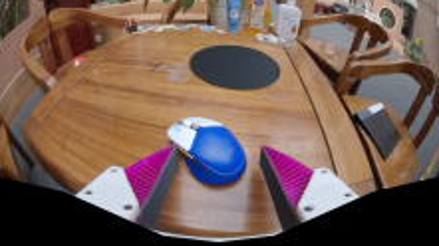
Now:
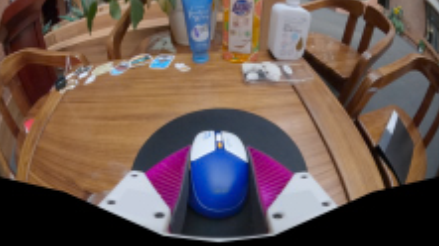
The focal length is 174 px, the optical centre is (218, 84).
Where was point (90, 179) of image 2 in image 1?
[162, 60]
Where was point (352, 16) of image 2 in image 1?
[359, 31]
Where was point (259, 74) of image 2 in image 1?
[264, 38]
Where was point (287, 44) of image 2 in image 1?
[285, 28]
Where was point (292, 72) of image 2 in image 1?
[285, 41]
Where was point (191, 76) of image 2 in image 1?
[226, 36]
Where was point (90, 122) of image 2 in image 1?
[163, 43]
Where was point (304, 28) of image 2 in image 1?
[297, 19]
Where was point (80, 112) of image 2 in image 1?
[154, 40]
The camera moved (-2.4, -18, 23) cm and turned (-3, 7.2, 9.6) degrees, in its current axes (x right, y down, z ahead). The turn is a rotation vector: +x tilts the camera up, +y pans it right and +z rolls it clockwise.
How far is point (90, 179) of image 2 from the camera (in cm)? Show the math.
Match in image 1: (162, 60)
Lens distortion: too large to triangulate
Estimated depth ~ 15.4 cm
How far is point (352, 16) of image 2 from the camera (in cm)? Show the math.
Match in image 1: (359, 31)
Lens distortion: too large to triangulate
Estimated depth ~ 88.8 cm
